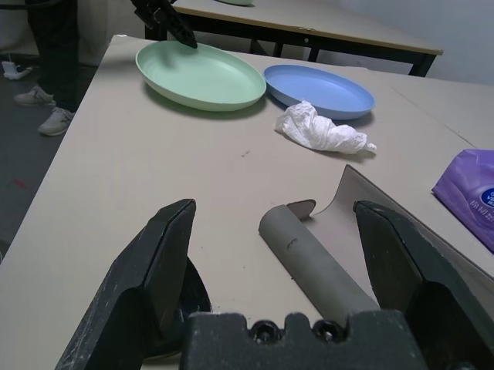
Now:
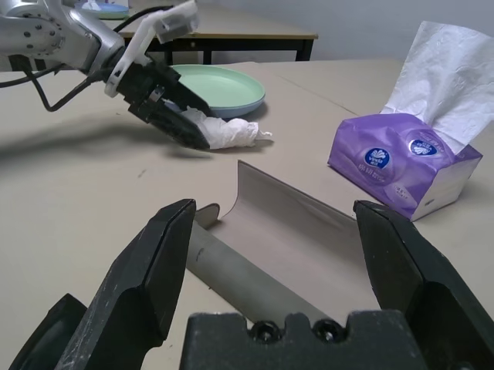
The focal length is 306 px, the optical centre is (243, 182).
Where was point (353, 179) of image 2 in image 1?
[458, 215]
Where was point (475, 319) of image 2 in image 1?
on the gripper
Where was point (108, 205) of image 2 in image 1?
[213, 175]
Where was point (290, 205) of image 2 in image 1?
hidden
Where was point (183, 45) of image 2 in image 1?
[295, 39]
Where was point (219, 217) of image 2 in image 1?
[311, 214]
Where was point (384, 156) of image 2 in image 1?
out of view
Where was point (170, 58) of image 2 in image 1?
[279, 50]
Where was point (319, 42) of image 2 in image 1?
[441, 59]
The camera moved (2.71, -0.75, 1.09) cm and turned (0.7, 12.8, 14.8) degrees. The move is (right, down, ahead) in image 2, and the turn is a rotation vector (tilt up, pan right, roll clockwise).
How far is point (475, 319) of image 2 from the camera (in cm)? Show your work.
Match in image 1: it moves with the camera, so can't triangulate
Estimated depth ≈ 6.5 cm
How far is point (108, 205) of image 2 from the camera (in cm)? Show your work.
Match in image 1: (213, 175)
Lens distortion: small
With the camera's turn undone = (213, 175) rotated by (-0.7, -12.8, -14.8) degrees = (142, 196)
Shift in x = 142 - 108 = 34 px
Pixels from centre = 142 - 243 = -101 px
Depth = (focal length · move right - pixels from centre · move ahead) / shift = (306 · 2.71 - (-101) · 1.09) / 34 = (829.26 - (-110.09)) / 34 = 939.35 / 34 = 27.6 cm
